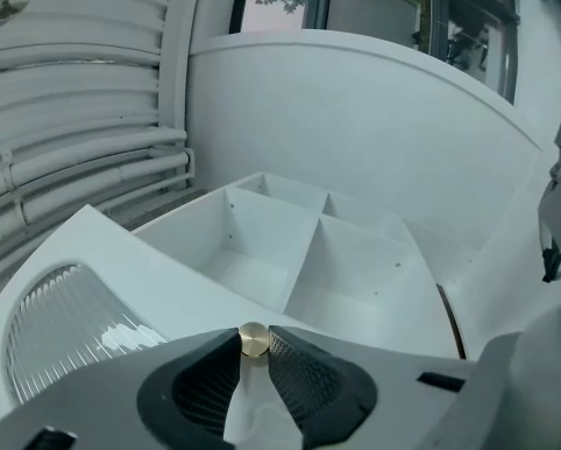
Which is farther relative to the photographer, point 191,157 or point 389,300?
point 191,157

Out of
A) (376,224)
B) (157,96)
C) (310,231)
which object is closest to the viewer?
(310,231)

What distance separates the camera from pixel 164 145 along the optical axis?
3.719ft

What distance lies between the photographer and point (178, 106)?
1.034m

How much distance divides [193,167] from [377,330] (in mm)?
1382

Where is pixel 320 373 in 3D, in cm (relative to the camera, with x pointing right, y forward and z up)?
(1.9, 5.9, -6.1)

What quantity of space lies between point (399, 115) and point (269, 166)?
2.663 ft

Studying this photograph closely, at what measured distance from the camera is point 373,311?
0.538 m

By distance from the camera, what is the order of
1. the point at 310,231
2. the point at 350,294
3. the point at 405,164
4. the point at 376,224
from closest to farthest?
the point at 310,231
the point at 350,294
the point at 376,224
the point at 405,164

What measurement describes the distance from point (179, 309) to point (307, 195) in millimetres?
727

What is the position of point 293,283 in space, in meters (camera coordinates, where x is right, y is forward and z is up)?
(0.022, 0.266, -0.092)

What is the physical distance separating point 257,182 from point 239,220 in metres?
0.255

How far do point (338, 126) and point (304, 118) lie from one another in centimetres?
19.5

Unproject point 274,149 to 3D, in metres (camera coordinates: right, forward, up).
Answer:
(-0.033, 1.078, 0.477)

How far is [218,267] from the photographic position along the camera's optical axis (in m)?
0.584

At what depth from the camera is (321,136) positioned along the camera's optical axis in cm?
96.2

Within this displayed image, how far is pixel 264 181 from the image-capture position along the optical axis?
0.828m

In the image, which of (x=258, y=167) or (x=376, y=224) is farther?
(x=258, y=167)

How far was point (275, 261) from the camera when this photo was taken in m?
0.630

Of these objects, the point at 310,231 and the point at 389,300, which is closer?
the point at 310,231

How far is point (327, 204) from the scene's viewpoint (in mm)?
770

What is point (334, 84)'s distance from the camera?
0.822 m

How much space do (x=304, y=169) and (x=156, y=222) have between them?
91.2 centimetres
